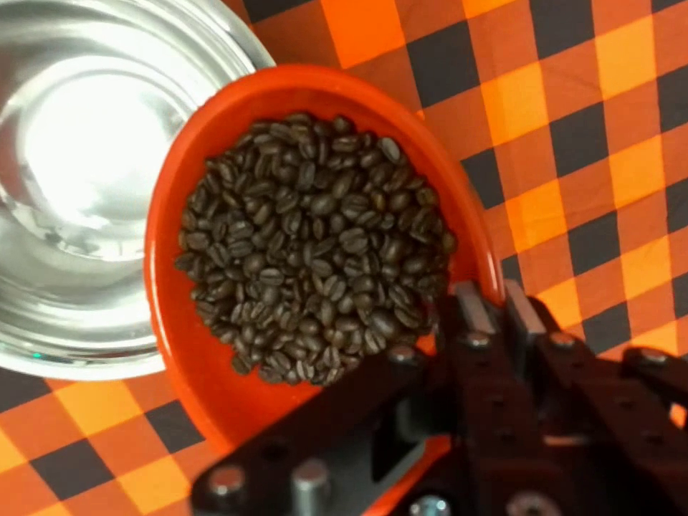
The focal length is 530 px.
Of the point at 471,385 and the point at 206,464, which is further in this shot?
the point at 206,464

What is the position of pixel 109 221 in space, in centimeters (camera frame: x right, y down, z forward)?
(-13.5, -2.1, 31.8)

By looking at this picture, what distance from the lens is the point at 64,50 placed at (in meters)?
0.271

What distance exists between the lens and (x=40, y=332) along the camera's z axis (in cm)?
28.8

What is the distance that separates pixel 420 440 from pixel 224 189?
13.3 centimetres

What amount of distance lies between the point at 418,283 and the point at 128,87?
199 mm

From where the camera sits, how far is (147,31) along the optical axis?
0.258 m

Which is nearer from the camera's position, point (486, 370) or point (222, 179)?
point (486, 370)

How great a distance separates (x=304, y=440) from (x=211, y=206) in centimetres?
14.1

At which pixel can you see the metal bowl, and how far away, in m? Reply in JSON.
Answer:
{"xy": [101, 137], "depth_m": 0.306}

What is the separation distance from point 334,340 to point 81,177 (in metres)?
0.190

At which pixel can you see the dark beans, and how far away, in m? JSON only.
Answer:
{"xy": [316, 251], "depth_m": 0.211}

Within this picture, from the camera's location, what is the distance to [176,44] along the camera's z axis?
25.9 centimetres

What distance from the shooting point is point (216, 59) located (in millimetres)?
253

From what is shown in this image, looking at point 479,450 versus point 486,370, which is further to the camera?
point 486,370

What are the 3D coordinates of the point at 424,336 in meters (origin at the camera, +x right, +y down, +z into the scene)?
(0.032, 0.031, 0.207)

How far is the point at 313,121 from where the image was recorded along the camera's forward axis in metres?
0.200

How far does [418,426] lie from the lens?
0.121 m

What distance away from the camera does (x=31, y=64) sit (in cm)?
27.3
